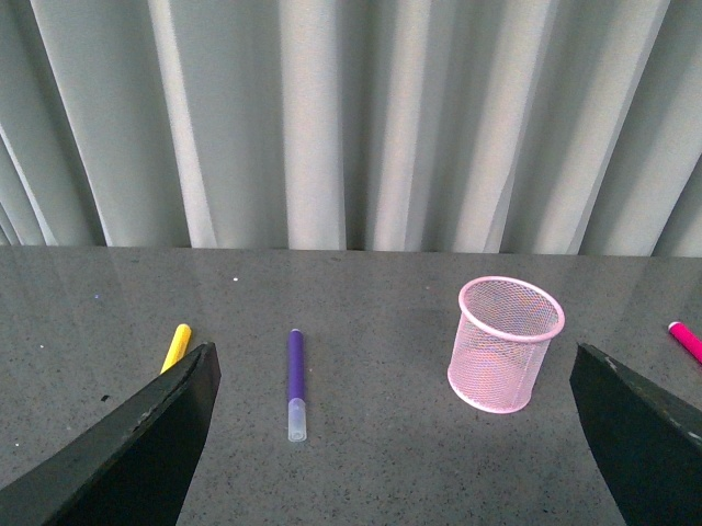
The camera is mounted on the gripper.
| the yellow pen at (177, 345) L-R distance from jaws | left: 0.19 m |
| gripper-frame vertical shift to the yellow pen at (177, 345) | down: 0.22 m |
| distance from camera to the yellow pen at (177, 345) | 0.45 m |
